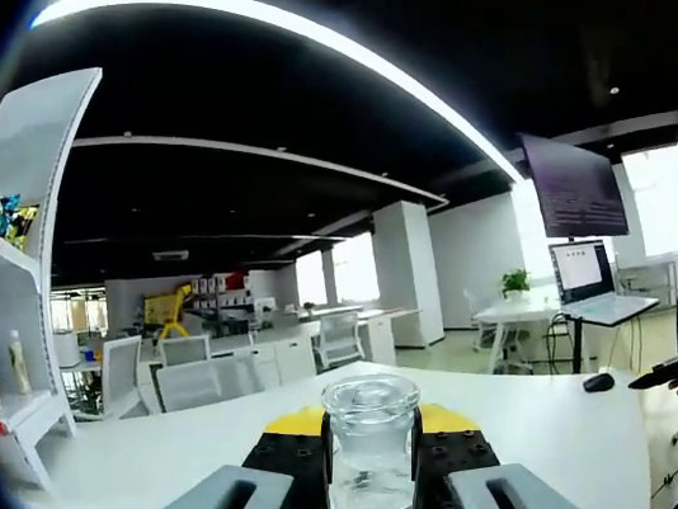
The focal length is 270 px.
What is the true 3D distance from the spot at pixel (288, 149) to the spot at pixel (495, 416)?
1. 3.1 meters 2. 1.5 meters 3. 13.3 meters 4. 6.4 meters
1.
distance from camera to the spot at pixel (288, 149)?
1. 26.9 meters 2. 12.8 meters 3. 6.1 meters 4. 2.9 meters
4.
Compared with the spot at pixel (488, 108), is the spot at pixel (354, 371) closer to the camera?
1. No 2. Yes
2.
Farther one, the spot at pixel (509, 249) or the spot at pixel (495, 416)?
1. the spot at pixel (495, 416) 2. the spot at pixel (509, 249)
2.
What distance separates the spot at pixel (466, 133) from the camera?
1. 1.1 meters 2. 1.6 meters 3. 3.5 meters 4. 2.4 meters
4.
is the camera less than 6 meters away from the spot at pixel (423, 142)
1. No 2. Yes
2.
